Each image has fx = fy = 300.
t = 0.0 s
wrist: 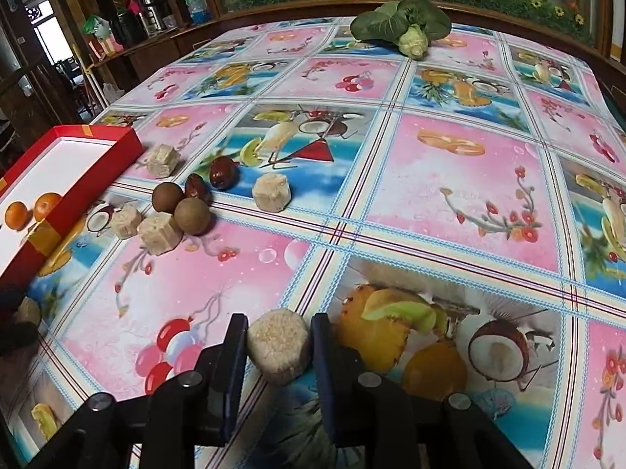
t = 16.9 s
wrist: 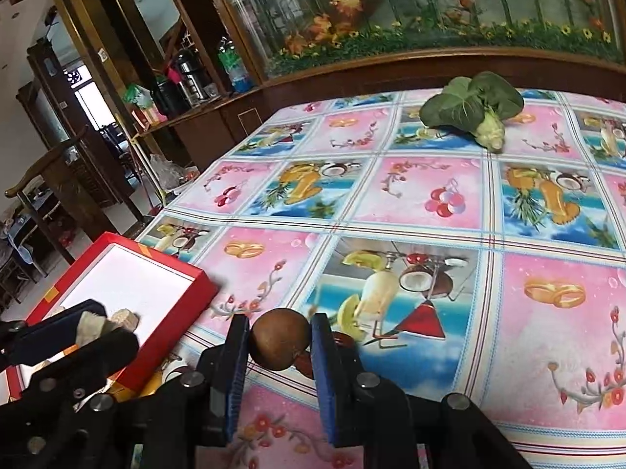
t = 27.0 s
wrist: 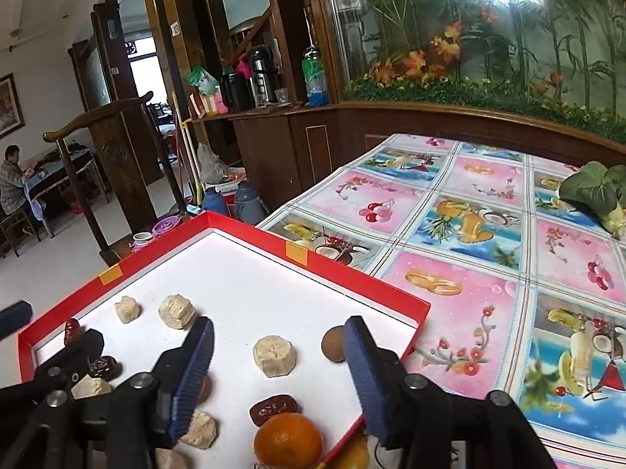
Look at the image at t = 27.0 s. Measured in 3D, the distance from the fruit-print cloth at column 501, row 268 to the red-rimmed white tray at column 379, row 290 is 0.14 m.
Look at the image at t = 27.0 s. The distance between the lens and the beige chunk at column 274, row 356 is 0.18 m.
